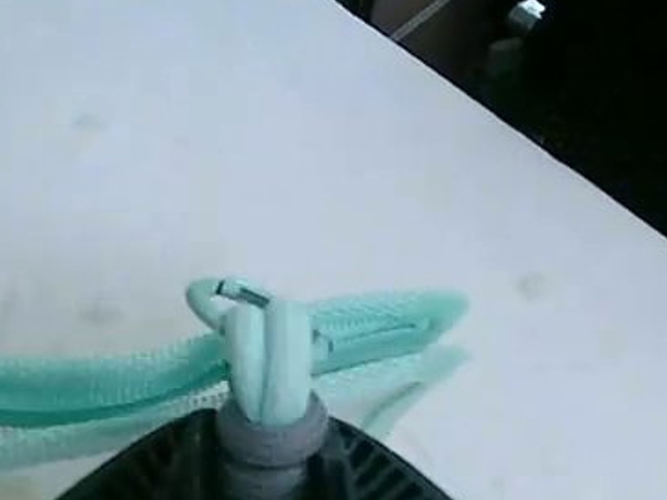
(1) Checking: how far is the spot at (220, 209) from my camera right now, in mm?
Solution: 453 mm
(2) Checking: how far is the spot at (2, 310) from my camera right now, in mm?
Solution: 380 mm
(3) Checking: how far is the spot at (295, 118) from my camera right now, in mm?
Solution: 516 mm
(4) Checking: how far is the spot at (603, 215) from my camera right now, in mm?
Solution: 518 mm
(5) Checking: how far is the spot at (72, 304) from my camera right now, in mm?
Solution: 391 mm
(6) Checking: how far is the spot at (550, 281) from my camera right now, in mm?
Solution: 473 mm
